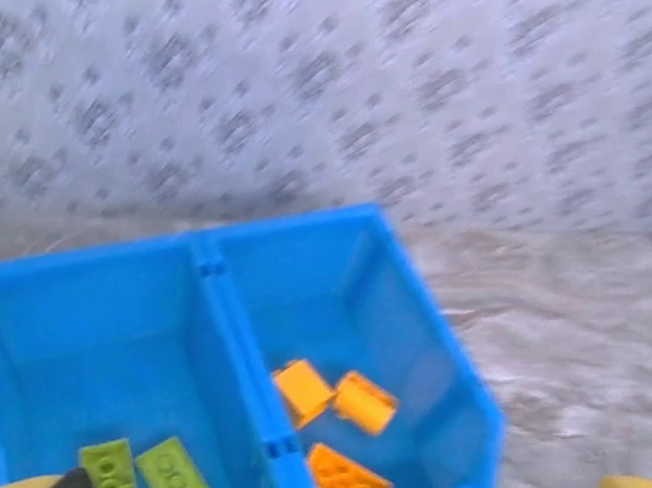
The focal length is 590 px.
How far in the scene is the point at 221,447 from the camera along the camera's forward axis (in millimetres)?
425

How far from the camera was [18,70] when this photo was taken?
449mm

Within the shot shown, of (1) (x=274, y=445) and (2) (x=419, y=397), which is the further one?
(2) (x=419, y=397)

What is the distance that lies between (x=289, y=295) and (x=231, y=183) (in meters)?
0.13

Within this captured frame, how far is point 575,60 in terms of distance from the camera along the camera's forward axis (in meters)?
0.53

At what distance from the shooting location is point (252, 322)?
20.22 inches

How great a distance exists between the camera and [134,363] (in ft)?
1.51

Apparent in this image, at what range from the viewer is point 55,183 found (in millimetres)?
536

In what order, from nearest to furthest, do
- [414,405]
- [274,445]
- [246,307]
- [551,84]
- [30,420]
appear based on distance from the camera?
1. [274,445]
2. [30,420]
3. [414,405]
4. [246,307]
5. [551,84]

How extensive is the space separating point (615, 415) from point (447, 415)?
227 mm

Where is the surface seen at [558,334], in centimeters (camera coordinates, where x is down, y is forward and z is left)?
(9.3, 59.6, -24.1)

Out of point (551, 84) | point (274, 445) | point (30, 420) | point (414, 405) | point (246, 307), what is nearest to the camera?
point (274, 445)

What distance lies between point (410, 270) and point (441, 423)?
11.9cm

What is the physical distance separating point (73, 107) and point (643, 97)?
1.727 ft

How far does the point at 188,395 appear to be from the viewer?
0.45 m

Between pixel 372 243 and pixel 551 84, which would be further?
pixel 551 84

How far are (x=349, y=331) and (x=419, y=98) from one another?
0.22m

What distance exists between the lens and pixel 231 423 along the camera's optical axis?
387 mm

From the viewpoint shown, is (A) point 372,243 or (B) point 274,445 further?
(A) point 372,243

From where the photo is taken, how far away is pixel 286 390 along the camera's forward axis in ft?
1.46

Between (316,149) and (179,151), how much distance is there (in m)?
0.12

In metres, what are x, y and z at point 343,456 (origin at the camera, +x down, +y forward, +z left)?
(0.169, 0.454, -0.014)

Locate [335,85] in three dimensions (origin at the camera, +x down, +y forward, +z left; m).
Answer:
(-0.134, 0.508, -0.008)
